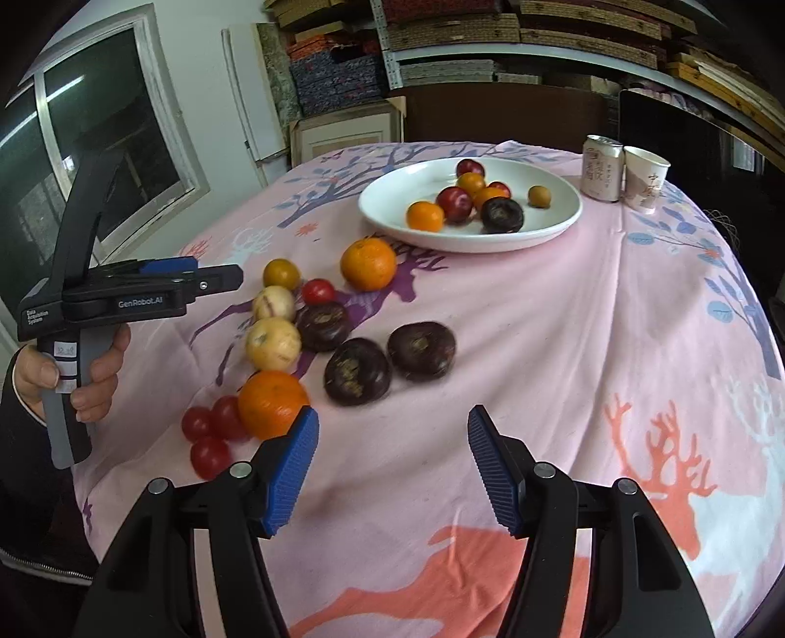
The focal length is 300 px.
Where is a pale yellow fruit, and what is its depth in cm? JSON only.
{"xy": [271, 339], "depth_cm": 19.8}
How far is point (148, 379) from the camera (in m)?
0.235
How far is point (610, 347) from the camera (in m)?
0.175
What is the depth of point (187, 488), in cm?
6.6
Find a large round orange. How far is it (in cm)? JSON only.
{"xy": [271, 399], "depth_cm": 15.7}
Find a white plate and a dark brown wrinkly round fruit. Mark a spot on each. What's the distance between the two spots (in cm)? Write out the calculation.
White plate: at (385, 200), depth ≈ 35.4 cm
Dark brown wrinkly round fruit: at (358, 368), depth ≈ 18.2 cm
Difference in the image plane ≈ 18.9 cm
Depth difference = 35.4 - 18.2 = 17.2 cm
Total distance = √(difference in the image plane² + depth difference²) = √(18.9² + 17.2²) = 25.6 cm
